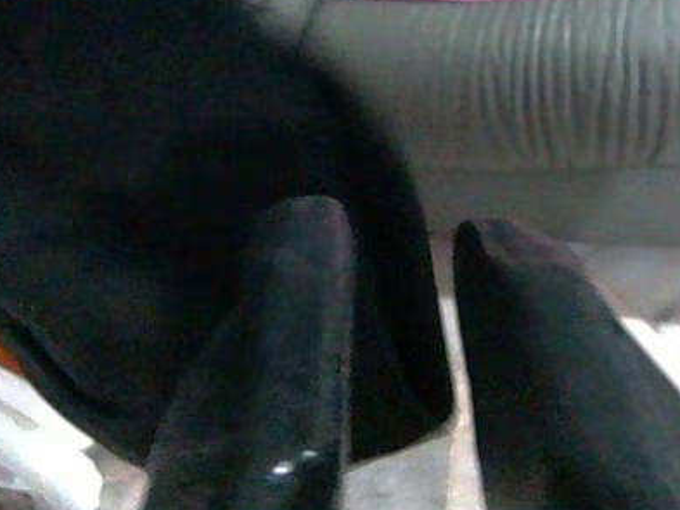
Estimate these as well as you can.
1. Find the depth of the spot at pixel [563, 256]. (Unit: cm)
7.9 centimeters
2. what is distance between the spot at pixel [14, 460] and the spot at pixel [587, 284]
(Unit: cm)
88.5 centimeters
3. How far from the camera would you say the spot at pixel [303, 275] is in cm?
7.4 centimeters
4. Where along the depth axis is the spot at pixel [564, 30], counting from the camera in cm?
75.8 centimeters
